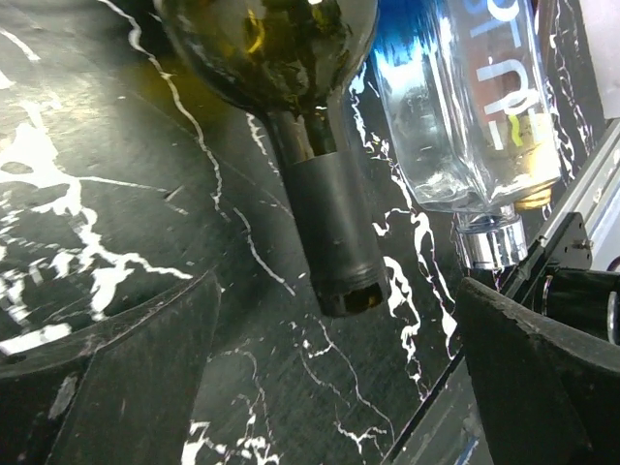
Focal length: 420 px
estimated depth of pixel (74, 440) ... 6.7 cm
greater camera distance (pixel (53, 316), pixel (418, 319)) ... pixel (418, 319)
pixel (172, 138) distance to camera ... 17.9 cm
